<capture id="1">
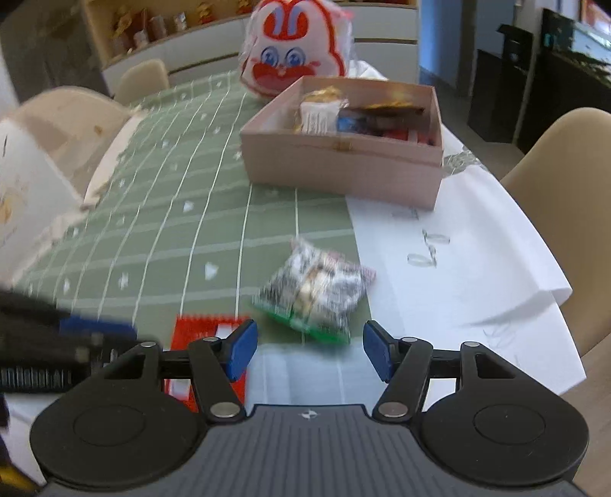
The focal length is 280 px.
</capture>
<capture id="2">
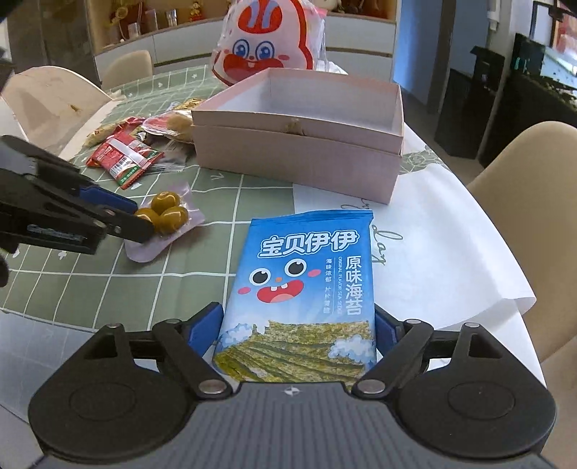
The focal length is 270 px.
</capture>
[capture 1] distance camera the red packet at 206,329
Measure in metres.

0.200 m

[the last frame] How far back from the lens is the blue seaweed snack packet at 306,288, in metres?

0.136 m

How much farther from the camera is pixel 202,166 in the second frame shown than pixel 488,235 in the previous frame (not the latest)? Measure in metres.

0.048 m

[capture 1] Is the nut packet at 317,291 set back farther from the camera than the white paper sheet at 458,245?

No

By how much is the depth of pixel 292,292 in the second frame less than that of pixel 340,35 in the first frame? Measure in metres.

0.216 m

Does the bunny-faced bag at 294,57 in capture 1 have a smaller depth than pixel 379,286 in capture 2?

No

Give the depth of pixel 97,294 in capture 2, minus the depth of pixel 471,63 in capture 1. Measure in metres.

-1.916 m

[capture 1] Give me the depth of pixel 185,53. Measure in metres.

1.066 m

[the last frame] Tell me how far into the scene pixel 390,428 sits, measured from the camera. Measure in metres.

0.042 m

